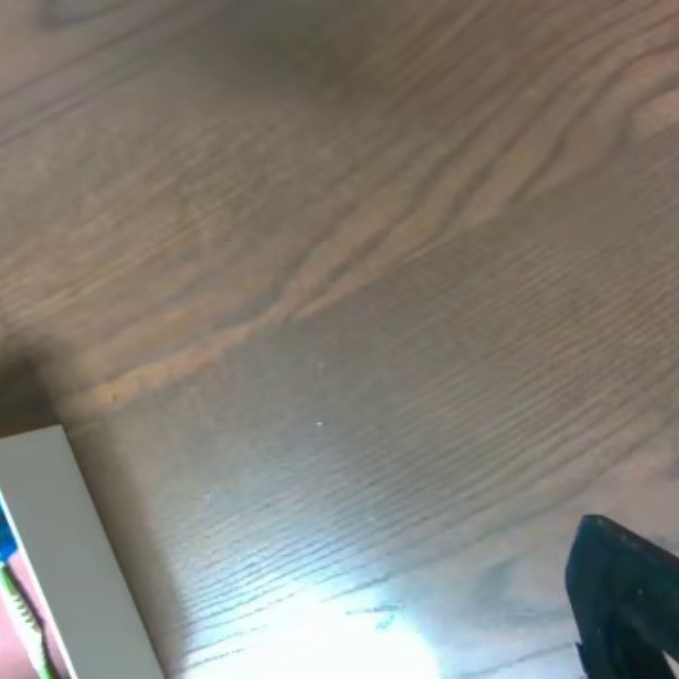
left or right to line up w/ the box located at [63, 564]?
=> Left!
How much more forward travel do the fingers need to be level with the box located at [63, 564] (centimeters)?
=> Roughly 17.7 centimeters.
